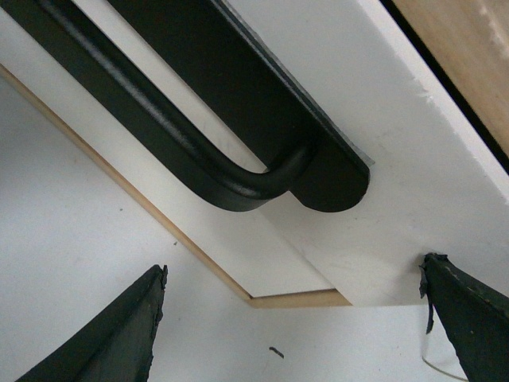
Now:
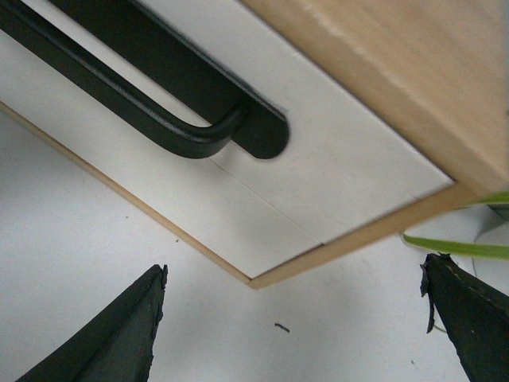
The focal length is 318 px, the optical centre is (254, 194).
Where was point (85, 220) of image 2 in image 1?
[71, 207]
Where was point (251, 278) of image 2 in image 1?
[252, 297]
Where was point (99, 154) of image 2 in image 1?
[99, 134]
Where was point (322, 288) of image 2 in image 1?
[321, 310]
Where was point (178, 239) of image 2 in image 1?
[176, 242]
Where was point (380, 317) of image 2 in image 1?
[374, 346]
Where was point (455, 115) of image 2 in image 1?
out of view
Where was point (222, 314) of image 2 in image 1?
[215, 332]
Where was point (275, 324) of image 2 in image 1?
[270, 347]
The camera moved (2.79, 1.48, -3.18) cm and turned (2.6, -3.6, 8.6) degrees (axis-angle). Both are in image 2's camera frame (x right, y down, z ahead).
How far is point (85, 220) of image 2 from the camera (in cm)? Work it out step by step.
Match in image 1: (71, 207)
Lens distortion: small
With the camera's turn undone = (71, 207) rotated by (-2.6, 3.6, -8.6) degrees = (101, 246)
Disparity in y = 246 - 220 = 26 px
Pixels from centre = 246 - 194 = 52 px
Depth = (focal length · move down - pixels from centre · move ahead) / disparity = (318 · 1.48 - 52 · (-3.18)) / 26 = (470.64 - (-165.36)) / 26 = 636 / 26 = 24.5 cm
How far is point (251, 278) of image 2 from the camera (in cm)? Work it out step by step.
Match in image 1: (252, 297)
Lens distortion: small
With the camera's turn undone = (252, 297) rotated by (-2.6, 3.6, -8.6) degrees = (289, 311)
Disparity in x = 289 - 251 = 38 px
Pixels from centre = 289 - 254 = 35 px
Depth = (focal length · move right - pixels from centre · move ahead) / disparity = (318 · 2.79 - 35 · (-3.18)) / 38 = (887.22 - (-111.3)) / 38 = 998.52 / 38 = 26.3 cm
